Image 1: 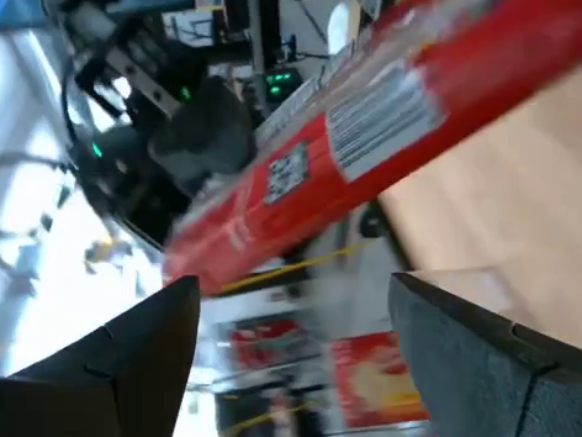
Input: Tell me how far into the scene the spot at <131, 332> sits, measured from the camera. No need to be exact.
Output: About 7 cm.
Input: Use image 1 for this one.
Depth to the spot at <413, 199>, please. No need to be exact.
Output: About 58 cm.
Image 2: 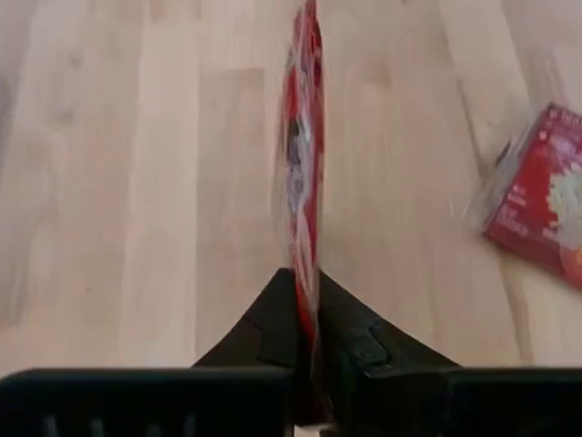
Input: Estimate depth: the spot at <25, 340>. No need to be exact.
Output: About 23 cm.
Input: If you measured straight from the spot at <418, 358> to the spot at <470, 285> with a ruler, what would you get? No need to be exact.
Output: About 20 cm.
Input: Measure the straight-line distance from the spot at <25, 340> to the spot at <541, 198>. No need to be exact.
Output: About 32 cm.
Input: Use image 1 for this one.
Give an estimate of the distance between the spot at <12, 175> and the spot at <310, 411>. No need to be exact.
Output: About 324 cm.
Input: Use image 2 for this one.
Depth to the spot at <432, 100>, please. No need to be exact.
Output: About 29 cm.
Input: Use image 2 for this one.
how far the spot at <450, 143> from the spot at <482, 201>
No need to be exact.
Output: About 4 cm.
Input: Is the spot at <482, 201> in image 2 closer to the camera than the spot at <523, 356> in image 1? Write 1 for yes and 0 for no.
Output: 0
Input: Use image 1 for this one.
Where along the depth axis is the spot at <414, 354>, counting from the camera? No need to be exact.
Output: About 9 cm.
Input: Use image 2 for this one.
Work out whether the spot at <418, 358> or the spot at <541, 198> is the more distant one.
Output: The spot at <541, 198>.
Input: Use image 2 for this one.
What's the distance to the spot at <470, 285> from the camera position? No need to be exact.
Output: About 24 cm.
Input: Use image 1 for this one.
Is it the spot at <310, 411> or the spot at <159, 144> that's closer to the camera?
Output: The spot at <159, 144>.
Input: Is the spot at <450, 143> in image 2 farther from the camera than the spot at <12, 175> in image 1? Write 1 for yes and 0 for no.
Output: 0
